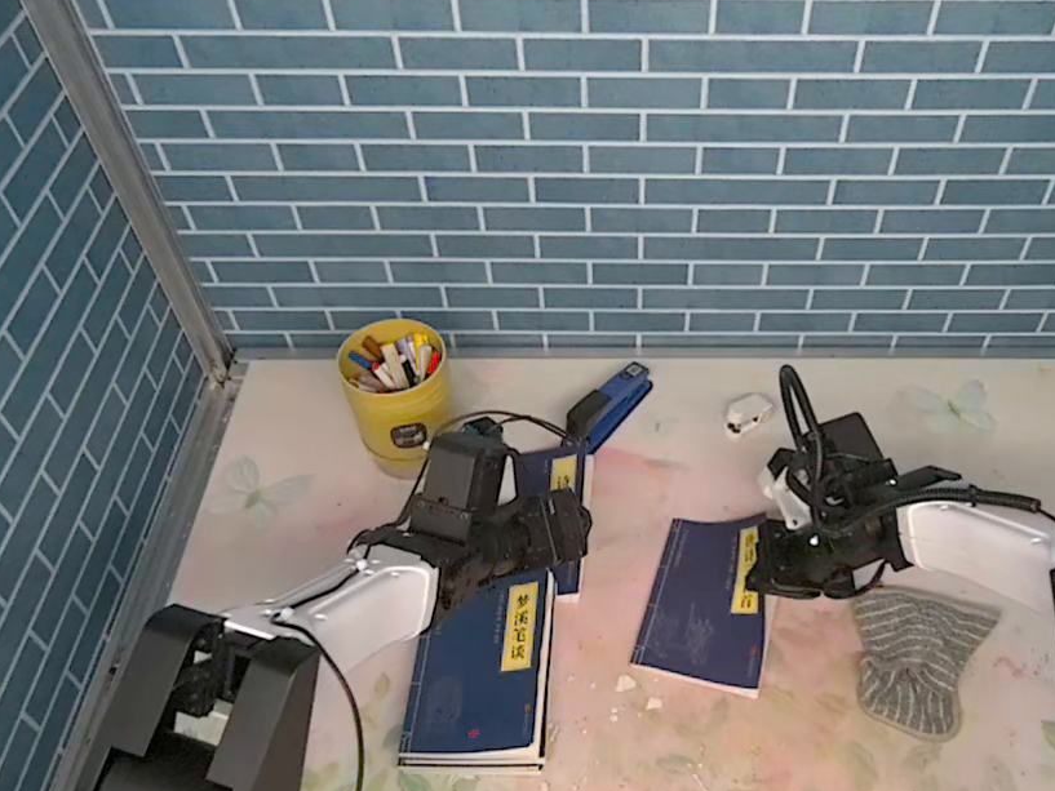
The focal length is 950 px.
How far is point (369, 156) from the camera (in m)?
1.05
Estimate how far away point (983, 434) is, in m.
1.16
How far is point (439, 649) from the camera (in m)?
0.92
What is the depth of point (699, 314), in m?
1.23
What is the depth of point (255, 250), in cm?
114.5
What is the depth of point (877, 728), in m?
0.92
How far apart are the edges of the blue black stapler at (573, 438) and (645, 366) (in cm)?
13.4
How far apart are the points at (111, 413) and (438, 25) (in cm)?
54.4
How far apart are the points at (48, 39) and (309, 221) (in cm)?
30.0
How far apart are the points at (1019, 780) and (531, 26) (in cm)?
86.1
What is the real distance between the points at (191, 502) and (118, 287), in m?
0.26
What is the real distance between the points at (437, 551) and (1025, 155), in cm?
78.3
